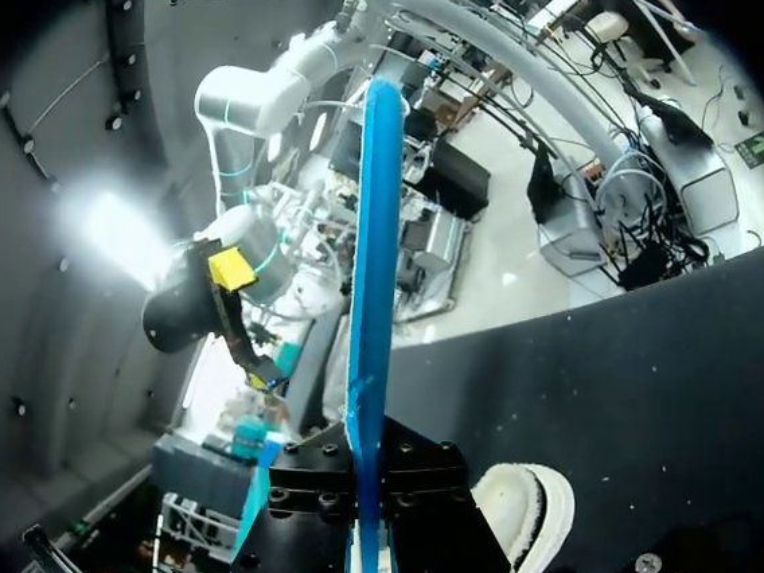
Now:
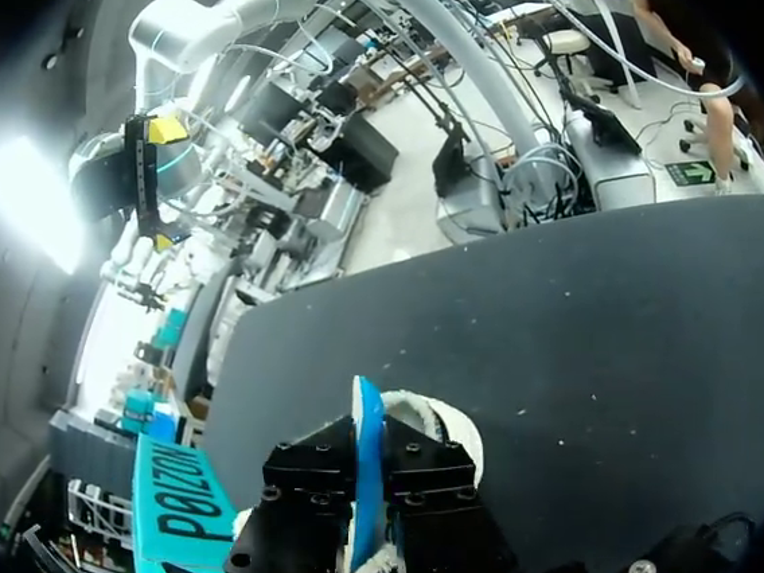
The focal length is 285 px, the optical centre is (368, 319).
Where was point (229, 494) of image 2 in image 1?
hidden
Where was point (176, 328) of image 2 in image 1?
[290, 361]
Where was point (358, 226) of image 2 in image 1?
[464, 255]
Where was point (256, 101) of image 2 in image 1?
[340, 139]
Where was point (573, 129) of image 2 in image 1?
[647, 128]
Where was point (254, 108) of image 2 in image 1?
[340, 146]
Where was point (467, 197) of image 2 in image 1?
[565, 220]
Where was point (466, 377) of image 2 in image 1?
[565, 445]
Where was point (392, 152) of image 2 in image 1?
[484, 175]
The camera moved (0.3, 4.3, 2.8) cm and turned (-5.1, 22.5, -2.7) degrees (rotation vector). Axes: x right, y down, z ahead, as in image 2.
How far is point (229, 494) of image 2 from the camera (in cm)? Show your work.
Same point in image 1: hidden, so can't triangulate
Depth ≈ 35.3 cm
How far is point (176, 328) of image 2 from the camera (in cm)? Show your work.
Same point in image 1: (290, 361)
Lens distortion: too large to triangulate
Depth ≈ 228.5 cm
